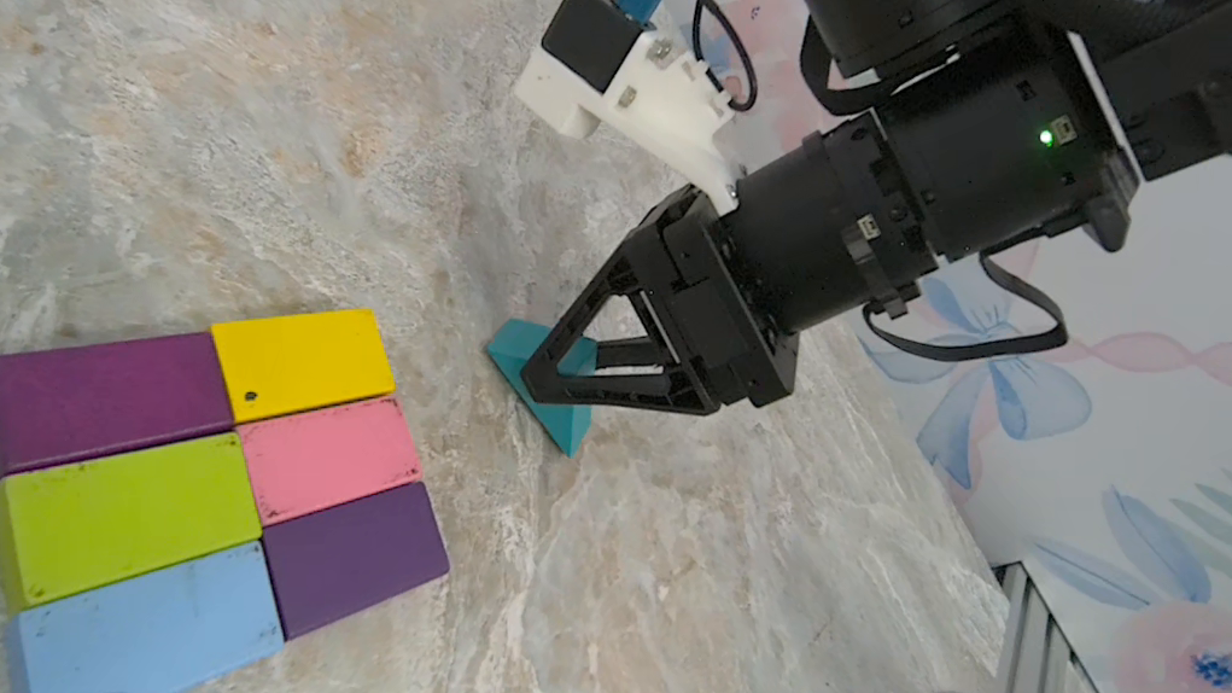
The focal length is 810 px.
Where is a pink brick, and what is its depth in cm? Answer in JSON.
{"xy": [331, 454], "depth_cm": 25.6}
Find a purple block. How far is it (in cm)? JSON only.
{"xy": [348, 554], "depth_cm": 24.6}
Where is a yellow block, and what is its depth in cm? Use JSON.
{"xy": [106, 519], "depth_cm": 20.6}
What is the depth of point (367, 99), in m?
0.361
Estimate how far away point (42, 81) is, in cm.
26.1
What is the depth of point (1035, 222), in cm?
25.1
